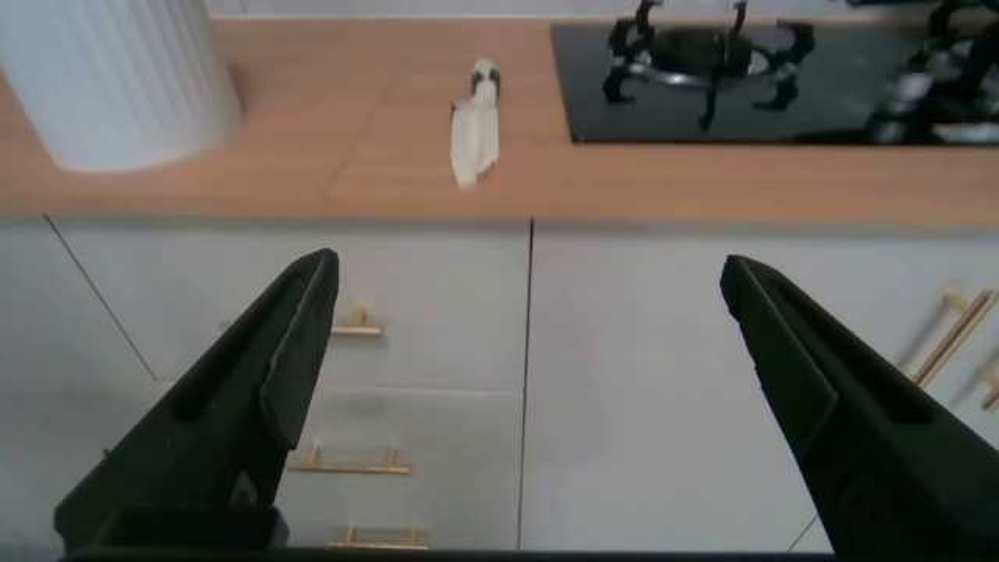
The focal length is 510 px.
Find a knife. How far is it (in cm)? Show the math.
Position in the image: (473, 127)
Endpoints: (450, 122), (498, 123)
Span in the image = √((498 - 450)² + (123 - 122)²) = 48 px
Actual span ≈ 4.1 cm
Depth = focal length · actual span / span in the image = 510 · 4.1 / 48 = 43.6 cm
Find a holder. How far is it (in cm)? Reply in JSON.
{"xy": [116, 78], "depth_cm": 35.3}
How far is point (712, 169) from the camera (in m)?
0.376
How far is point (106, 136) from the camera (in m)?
0.366
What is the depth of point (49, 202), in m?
0.356
